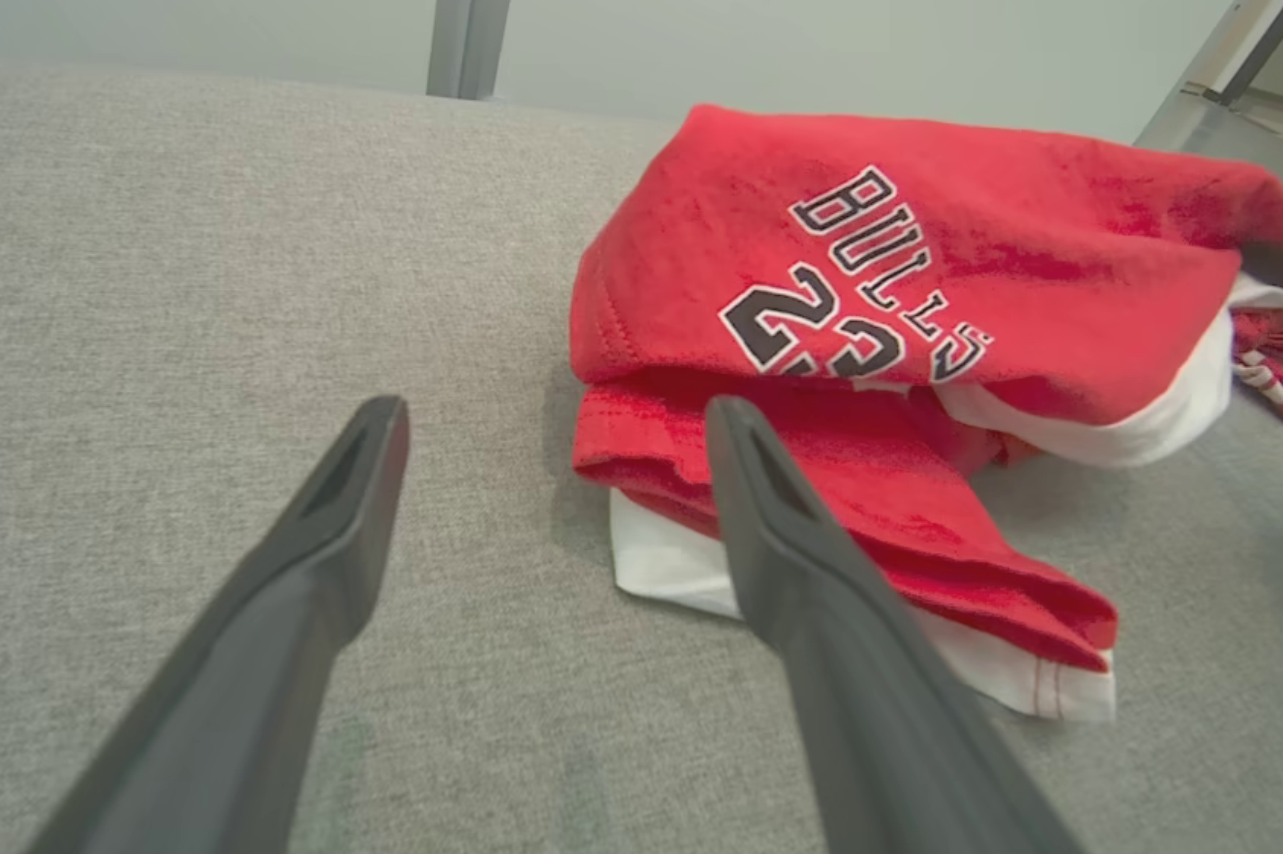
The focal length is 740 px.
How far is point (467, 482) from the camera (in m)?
0.191
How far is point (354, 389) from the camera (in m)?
0.205
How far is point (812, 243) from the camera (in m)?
0.180
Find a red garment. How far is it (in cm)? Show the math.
Location: (835, 254)
Endpoints: (616, 214), (1151, 413)
Size in pixels = sqrt((1151 - 616)^2 + (413 - 214)^2) = 571 px
True size: about 15.2 cm
Distance = focal length * true size / size in pixels = 740 * 15.2 / 571 = 19.7 cm
